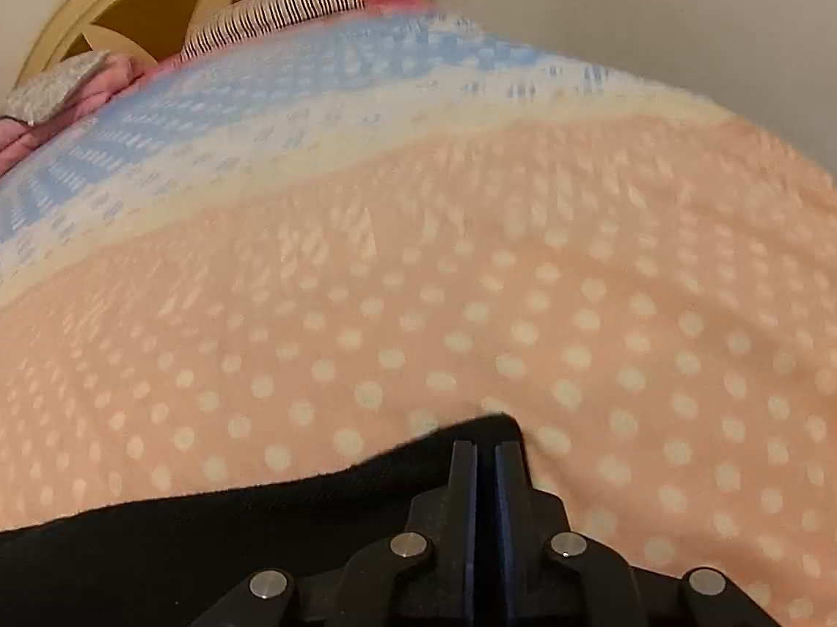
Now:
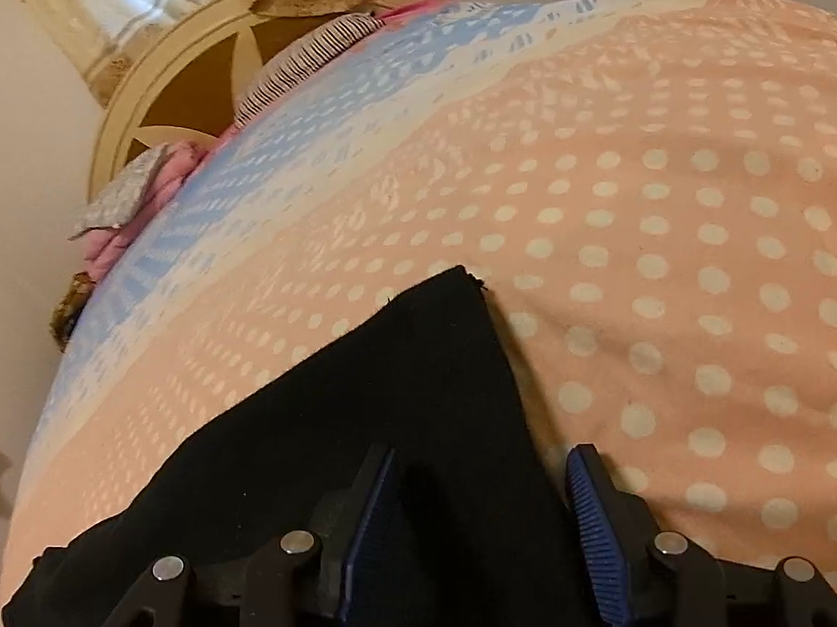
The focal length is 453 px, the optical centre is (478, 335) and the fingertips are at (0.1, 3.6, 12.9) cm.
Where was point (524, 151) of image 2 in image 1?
[543, 252]
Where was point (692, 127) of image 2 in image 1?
[723, 294]
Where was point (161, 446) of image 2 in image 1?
[35, 463]
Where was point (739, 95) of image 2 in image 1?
[763, 265]
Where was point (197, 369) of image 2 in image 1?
[88, 374]
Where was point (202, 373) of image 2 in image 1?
[94, 384]
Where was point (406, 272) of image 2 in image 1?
[396, 368]
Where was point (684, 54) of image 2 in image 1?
[710, 191]
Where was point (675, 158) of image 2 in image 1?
[709, 330]
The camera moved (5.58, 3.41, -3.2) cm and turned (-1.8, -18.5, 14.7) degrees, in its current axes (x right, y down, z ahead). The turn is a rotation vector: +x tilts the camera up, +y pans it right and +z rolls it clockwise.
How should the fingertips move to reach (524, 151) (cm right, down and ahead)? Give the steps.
Match in image 1: (543, 252)
Lens distortion: small
Corrected for the turn = (543, 252) rotated by (1.8, 18.5, -14.7) degrees = (676, 193)
Disparity in x = 676 - 524 = 152 px
Pixels from centre = 676 - 478 = 198 px
Depth = (focal length * move right - pixels from centre * move ahead) / disparity = (453 * 5.58 - 198 * (-3.2)) / 152 = (2527.74 - (-633.6)) / 152 = 3161.34 / 152 = 20.8 cm
Right of the camera ≈ 2.2 cm
Down from the camera ≈ -9.0 cm
From the fingertips = (right, down, depth) - fingertips = (2.2, -9.0, 20.8) - (0.1, 3.6, 12.9) = (2.1, -12.6, 7.9) cm
Is that point where the fingertips would close? no
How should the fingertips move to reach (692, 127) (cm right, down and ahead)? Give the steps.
Match in image 1: (723, 294)
Lens distortion: significant, but it mostly cancels in the depth
Corrected for the turn = (723, 294) rotated by (1.8, 18.5, -14.7) degrees = (934, 165)
Disparity in x = 934 - 692 = 242 px
Pixels from centre = 934 - 478 = 456 px
Depth = (focal length * move right - pixels from centre * move ahead) / disparity = (453 * 5.58 - 456 * (-3.2)) / 242 = (2527.74 - (-1459.2)) / 242 = 3986.94 / 242 = 16.5 cm
Right of the camera ≈ 9.3 cm
Down from the camera ≈ -9.0 cm
From the fingertips = (right, down, depth) - fingertips = (9.3, -9.0, 16.5) - (0.1, 3.6, 12.9) = (9.2, -12.6, 3.6) cm
Is that point where the fingertips would close? no
